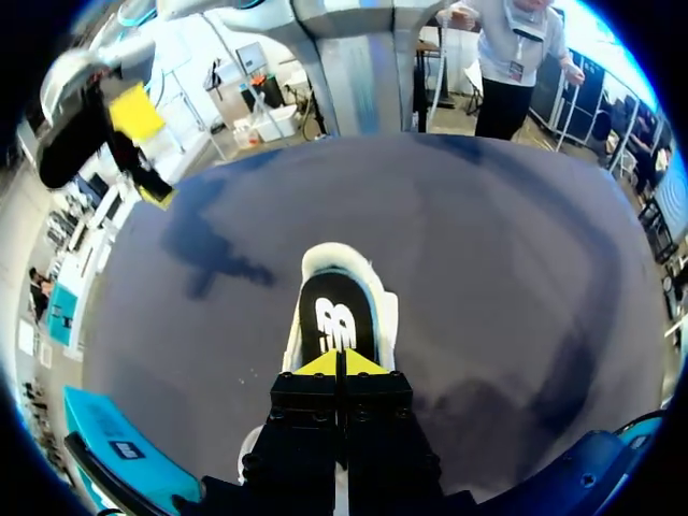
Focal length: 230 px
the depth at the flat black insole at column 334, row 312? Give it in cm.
15.2

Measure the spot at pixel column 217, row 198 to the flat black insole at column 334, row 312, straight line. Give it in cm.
40.1

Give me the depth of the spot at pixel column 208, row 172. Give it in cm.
48.3

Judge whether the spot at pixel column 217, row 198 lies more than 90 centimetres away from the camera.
no

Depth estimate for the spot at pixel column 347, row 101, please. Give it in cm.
59.1

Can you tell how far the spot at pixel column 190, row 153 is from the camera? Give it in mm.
2189

